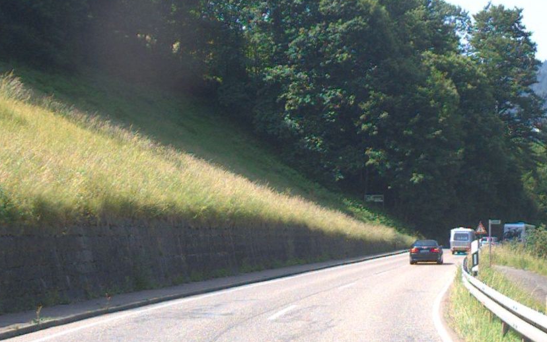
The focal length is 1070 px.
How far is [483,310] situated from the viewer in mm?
17144

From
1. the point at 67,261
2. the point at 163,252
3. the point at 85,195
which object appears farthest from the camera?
the point at 163,252

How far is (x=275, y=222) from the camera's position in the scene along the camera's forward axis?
50.8 metres

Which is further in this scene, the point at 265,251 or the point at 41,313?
the point at 265,251

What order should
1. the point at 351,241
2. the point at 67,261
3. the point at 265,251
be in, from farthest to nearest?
the point at 351,241
the point at 265,251
the point at 67,261

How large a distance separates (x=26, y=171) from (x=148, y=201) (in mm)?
5438

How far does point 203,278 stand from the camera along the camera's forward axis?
1428 inches

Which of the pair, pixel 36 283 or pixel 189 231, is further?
pixel 189 231

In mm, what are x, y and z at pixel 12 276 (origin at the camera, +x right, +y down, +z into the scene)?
(-5276, 2052, 21768)

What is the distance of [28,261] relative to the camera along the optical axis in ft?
74.6

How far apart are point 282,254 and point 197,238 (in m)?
14.7

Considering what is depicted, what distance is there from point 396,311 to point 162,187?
50.4ft

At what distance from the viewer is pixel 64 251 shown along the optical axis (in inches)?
983

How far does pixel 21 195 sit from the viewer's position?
75.6 ft

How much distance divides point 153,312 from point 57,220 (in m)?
4.08

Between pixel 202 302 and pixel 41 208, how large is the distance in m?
4.32

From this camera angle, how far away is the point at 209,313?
21.6 m

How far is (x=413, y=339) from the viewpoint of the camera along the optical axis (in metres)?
15.7

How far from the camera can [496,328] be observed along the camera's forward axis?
14291 millimetres

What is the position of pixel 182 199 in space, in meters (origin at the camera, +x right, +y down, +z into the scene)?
(-3.12, 0.95, 36.71)

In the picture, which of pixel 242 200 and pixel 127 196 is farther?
pixel 242 200

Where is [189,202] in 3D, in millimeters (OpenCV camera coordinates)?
(-2886, 1039, 36962)

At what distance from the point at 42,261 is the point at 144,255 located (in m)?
6.31
